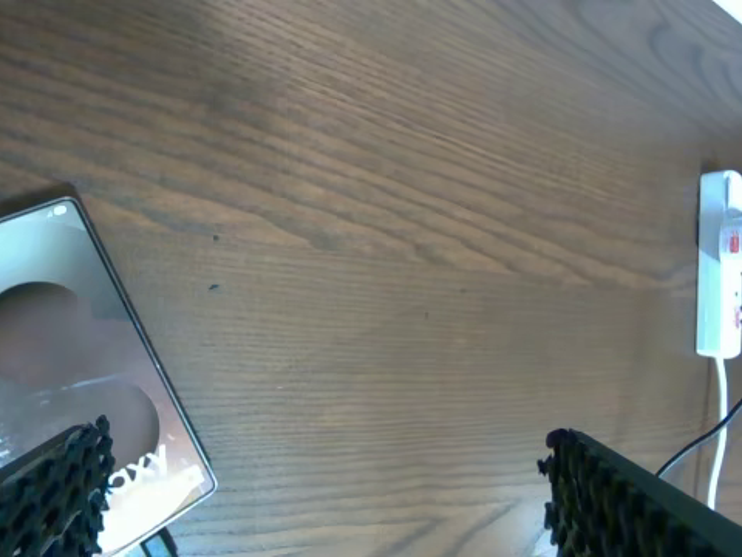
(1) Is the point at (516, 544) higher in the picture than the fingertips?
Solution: No
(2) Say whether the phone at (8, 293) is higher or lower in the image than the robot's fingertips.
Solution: Higher
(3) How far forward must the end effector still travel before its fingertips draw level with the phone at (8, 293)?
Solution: 117 millimeters
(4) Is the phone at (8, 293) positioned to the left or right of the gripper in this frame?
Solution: Left
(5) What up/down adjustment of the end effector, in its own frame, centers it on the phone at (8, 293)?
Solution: Down by 27 millimeters
